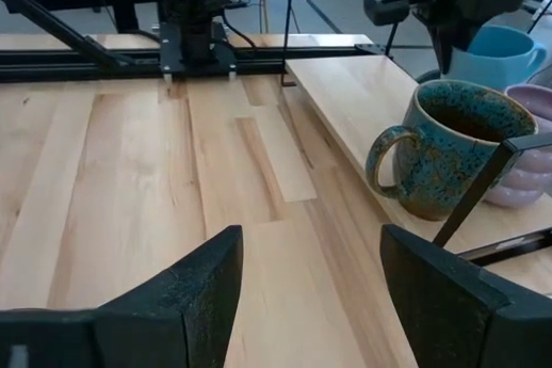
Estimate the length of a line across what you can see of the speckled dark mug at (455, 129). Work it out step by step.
True span ~ 14.0 cm
Endpoints: (386, 195), (496, 91)
Span in the image = sqrt((496 - 386)**2 + (195 - 91)**2) = 151 px
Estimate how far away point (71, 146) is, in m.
0.43
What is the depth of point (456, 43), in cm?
37.0
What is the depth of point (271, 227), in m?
0.38
